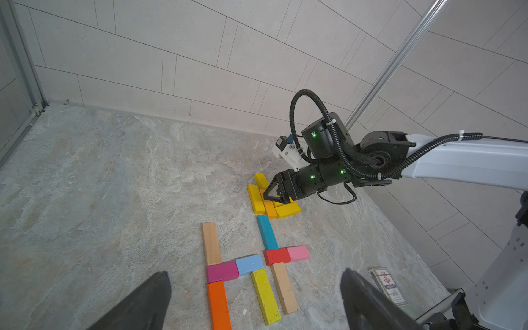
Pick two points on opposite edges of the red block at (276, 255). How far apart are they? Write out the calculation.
True span: about 6.1 cm
Edge pixels: (264, 258), (289, 254)
Span in pixels = sqrt((289 - 264)^2 + (258 - 254)^2) = 25 px
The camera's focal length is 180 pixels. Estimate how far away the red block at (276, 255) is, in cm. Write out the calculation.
Depth = focal length * true span / span in pixels = 180 * 6.1 / 25 = 43.9 cm
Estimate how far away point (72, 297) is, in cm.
26.0
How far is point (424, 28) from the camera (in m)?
0.722
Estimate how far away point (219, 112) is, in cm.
70.1
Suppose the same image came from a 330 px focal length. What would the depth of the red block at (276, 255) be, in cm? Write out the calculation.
Depth = focal length * true span / span in pixels = 330 * 6.1 / 25 = 80.5 cm
